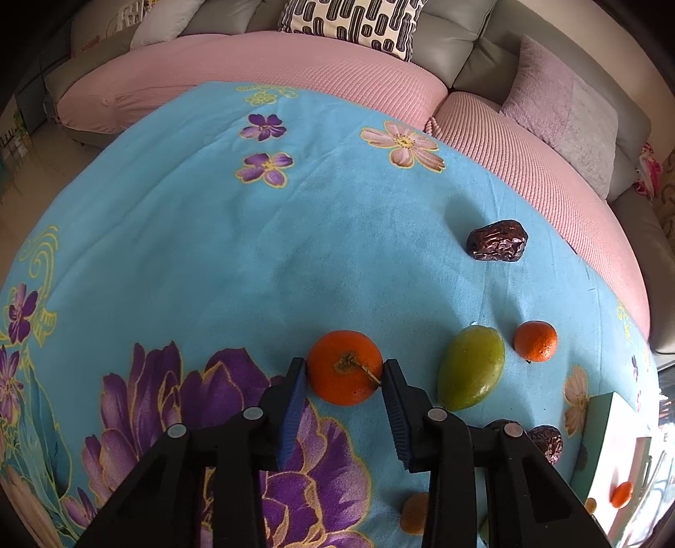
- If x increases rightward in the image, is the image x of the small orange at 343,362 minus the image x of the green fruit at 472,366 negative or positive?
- Negative
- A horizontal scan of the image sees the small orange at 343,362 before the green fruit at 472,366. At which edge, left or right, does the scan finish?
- Right
